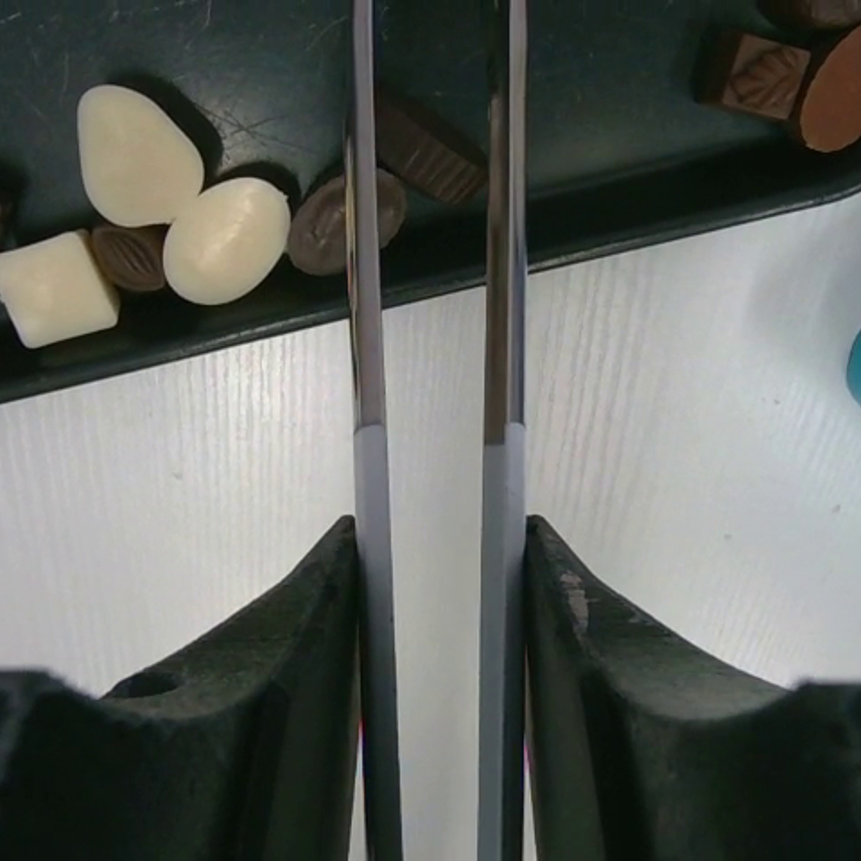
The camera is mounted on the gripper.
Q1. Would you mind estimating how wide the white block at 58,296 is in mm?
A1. 27 millimetres

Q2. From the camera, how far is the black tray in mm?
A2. 228 millimetres

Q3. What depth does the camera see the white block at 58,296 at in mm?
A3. 209 millimetres

